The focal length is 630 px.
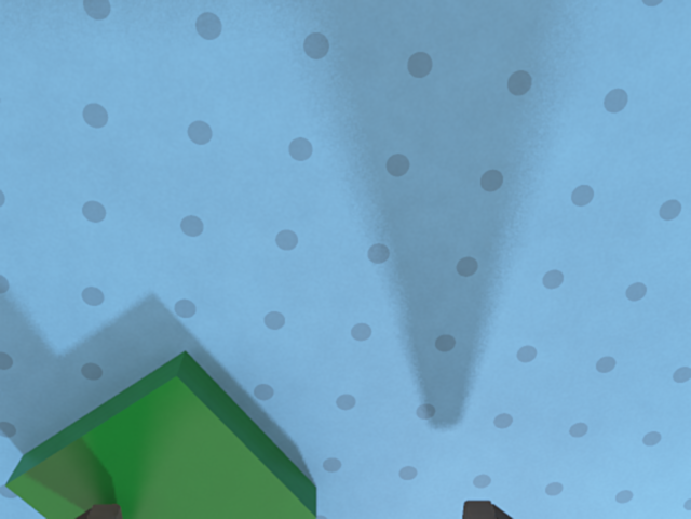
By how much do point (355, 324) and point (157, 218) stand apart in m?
0.044

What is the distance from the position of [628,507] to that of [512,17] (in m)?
0.119

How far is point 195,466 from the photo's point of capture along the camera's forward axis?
13.0 centimetres

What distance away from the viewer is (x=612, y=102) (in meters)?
0.110

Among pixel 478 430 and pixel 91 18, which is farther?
pixel 478 430

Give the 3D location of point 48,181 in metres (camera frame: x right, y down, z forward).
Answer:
(-0.053, -0.014, 0.112)

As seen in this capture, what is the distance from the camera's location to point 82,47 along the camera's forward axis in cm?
10.3

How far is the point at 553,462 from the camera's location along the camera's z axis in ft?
0.476

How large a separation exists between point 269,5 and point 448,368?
7.9 centimetres

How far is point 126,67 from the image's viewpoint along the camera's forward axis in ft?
0.343

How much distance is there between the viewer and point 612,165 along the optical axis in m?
0.115

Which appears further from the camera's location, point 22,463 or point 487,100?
point 22,463

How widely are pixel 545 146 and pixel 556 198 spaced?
0.034 ft

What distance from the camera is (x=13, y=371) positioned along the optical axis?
0.129m

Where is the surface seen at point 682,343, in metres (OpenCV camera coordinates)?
(0.071, 0.018, 0.133)

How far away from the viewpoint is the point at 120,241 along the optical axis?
0.386 ft
